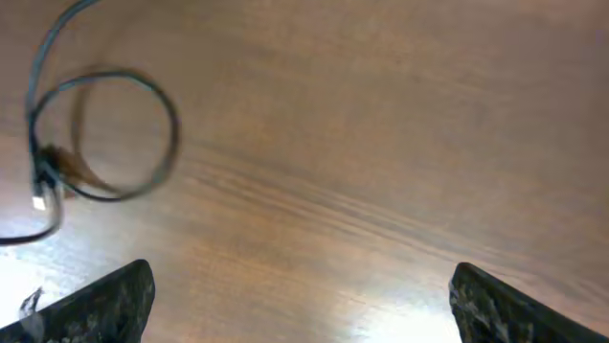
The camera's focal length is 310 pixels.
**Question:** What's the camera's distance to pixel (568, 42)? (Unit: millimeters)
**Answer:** 324 millimeters

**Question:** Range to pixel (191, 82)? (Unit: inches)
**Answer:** 13.3 inches

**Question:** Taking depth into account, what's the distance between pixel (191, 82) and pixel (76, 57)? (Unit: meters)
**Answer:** 0.135 meters

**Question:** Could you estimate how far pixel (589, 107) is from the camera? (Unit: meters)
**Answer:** 0.324 meters

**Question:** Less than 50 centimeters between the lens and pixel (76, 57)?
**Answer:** Yes

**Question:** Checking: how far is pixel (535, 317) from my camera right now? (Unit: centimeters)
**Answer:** 6.3 centimeters

